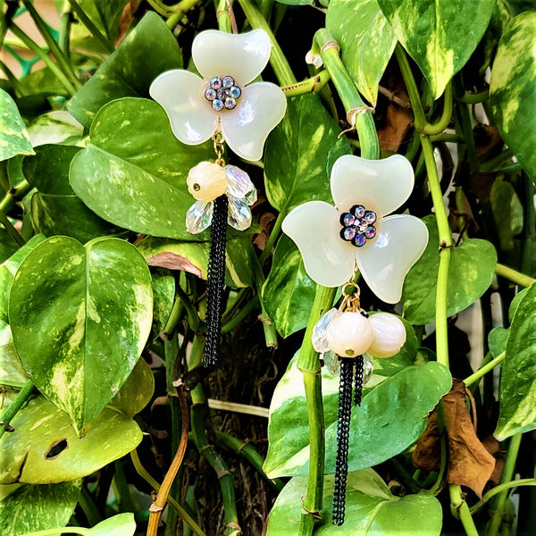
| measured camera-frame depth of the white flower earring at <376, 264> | 22.8 cm |
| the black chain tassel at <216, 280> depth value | 25.4 cm |
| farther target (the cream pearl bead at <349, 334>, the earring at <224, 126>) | The earring |
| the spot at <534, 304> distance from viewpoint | 25.8 cm |
